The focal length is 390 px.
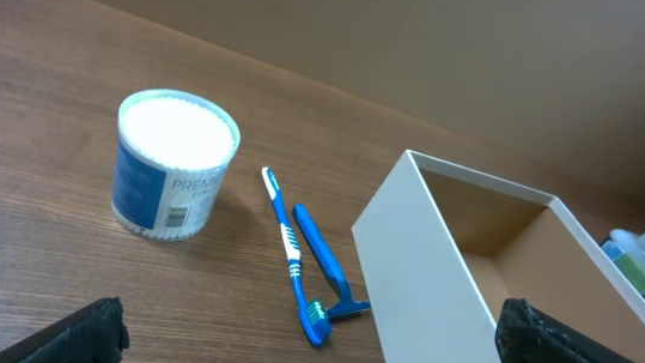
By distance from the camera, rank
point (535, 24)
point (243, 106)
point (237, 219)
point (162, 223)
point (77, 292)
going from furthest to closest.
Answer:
point (535, 24) → point (243, 106) → point (237, 219) → point (162, 223) → point (77, 292)

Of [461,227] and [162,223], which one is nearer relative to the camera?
[162,223]

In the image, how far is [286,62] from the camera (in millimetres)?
591

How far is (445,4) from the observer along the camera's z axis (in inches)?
21.81

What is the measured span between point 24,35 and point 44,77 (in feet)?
0.256

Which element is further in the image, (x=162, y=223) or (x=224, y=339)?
(x=162, y=223)

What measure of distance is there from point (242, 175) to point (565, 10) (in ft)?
1.775

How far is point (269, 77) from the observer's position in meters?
0.556

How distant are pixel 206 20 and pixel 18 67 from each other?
25.3 centimetres

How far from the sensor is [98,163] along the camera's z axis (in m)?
0.308

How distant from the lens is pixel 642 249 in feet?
1.262

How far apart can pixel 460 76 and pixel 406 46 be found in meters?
0.110

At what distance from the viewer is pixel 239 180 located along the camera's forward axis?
1.200 feet

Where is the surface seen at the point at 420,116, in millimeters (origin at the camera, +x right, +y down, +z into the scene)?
(169, -112, 675)

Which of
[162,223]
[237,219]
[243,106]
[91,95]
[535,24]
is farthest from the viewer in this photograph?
[535,24]

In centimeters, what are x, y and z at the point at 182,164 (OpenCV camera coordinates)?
(-8.7, -1.0, 23.9)

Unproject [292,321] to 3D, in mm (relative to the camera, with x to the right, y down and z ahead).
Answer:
(-22, 100, 278)

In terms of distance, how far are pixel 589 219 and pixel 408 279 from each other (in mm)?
554

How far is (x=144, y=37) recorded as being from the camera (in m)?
0.486

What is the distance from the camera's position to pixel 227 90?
1.577ft

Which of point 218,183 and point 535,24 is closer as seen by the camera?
point 218,183

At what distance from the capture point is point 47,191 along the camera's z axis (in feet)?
0.884

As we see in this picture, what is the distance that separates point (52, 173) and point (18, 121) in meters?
0.064
